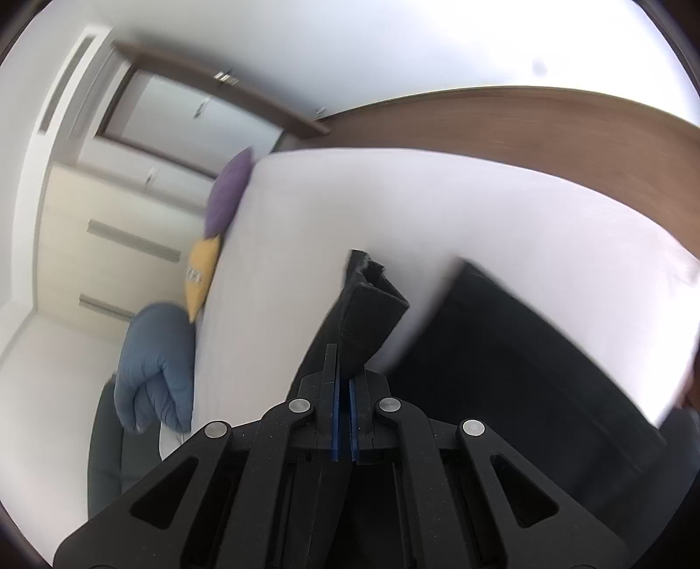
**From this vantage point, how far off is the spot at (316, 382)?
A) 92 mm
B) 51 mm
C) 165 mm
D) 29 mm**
A

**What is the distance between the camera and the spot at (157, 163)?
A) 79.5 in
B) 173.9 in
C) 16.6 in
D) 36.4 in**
A

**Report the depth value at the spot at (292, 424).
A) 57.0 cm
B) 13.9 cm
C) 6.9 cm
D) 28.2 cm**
C

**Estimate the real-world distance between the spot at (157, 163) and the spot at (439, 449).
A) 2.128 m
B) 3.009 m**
B

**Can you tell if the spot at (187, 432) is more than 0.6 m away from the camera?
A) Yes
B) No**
A

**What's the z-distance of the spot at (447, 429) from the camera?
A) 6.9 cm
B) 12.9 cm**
A

